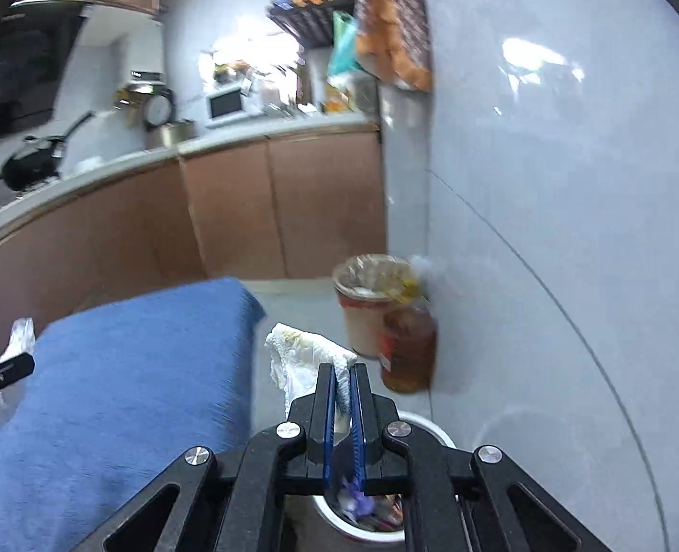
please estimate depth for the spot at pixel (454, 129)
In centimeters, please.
49.4 cm.
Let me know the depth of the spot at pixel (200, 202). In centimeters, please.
123.2 cm.
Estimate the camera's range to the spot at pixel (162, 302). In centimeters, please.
50.5 cm.
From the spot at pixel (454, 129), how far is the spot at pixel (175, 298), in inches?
25.0 in.
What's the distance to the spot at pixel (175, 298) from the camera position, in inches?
20.2 in.
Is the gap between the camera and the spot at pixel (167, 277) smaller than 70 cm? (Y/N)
N.
